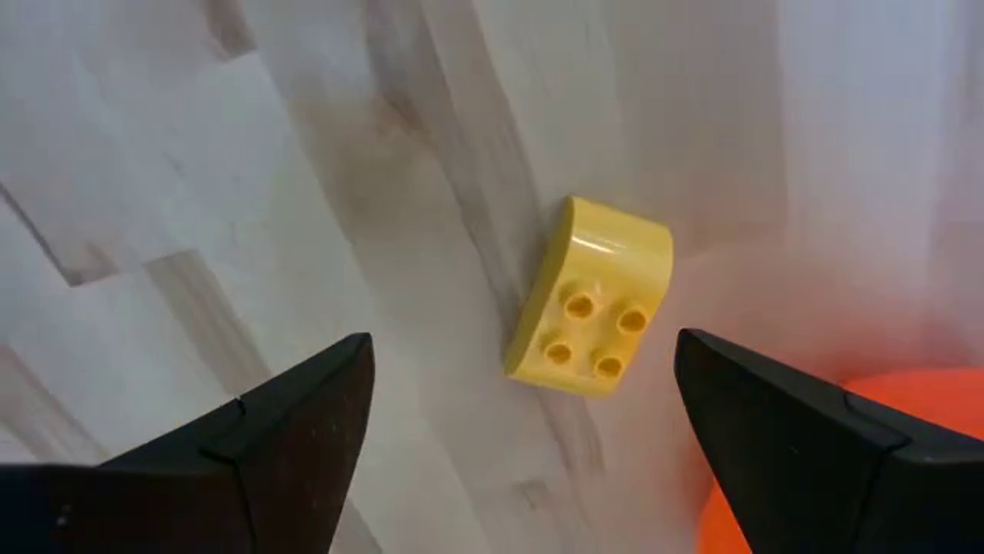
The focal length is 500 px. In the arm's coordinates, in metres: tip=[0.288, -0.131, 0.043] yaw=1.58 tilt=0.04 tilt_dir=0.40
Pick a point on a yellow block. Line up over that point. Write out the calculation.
Yellow block: at (591, 314)
Going straight down, the gripper lands at: (520, 266)
Error right in the image ≈ 0.019 m
Error up in the image ≈ -0.006 m
Image right, in the arm's axes = (cos(yaw), sin(yaw)) = (cos(1.58), sin(1.58)) = (-0.009, 1.000)
Image up, in the arm's axes = (-sin(yaw), cos(yaw)) = (-1.000, -0.009)
Move = error right · image right + error up · image up = 0.019 · (-0.009, 1.000) + (-0.006) · (-1.000, -0.009) = (0.006, 0.019) m
Goal = tip + move = (0.288, -0.131) + (0.006, 0.019) = (0.294, -0.112) m
Length of the move = √(0.006² + 0.019²) = 0.01992 m
Already lined up (within 0.02 m)? 0.01992 < 0.02, so yes
